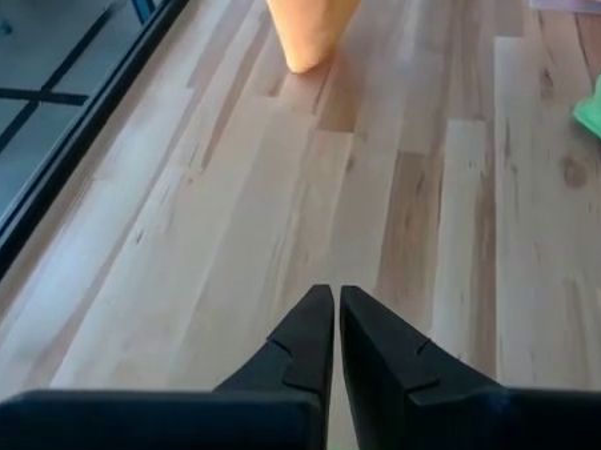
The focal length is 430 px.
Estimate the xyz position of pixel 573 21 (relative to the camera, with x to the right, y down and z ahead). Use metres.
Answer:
(0.312, -0.232, 0.493)

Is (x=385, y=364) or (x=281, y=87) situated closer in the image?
(x=385, y=364)

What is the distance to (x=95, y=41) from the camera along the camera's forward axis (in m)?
2.21

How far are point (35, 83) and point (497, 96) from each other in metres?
2.25

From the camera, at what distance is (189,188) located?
411 mm

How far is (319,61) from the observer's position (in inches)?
18.97

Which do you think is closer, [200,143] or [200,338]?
[200,338]

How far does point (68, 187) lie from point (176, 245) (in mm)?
146

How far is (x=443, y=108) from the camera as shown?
43.6 cm

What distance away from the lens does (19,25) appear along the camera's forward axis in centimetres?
239.8

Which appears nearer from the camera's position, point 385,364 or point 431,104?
point 385,364

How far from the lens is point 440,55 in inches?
19.12

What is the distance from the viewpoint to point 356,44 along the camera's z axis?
1.683 feet

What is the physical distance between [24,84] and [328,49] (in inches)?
84.05

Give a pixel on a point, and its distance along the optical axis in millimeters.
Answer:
[304,56], 462 millimeters

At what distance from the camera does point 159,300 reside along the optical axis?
0.35 metres

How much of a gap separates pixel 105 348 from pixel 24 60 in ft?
7.95

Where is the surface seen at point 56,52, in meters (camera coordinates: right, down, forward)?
(-1.240, -0.878, 2.192)
